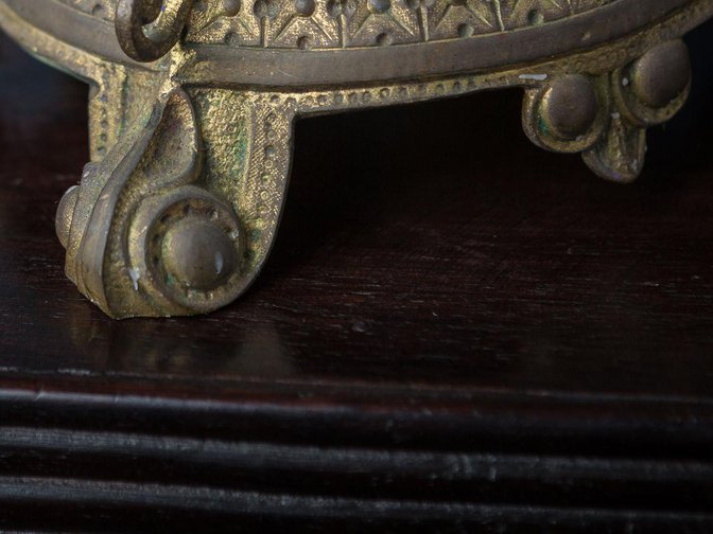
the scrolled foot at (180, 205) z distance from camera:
50 cm
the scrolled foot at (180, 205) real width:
4 cm
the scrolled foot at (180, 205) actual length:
5 cm
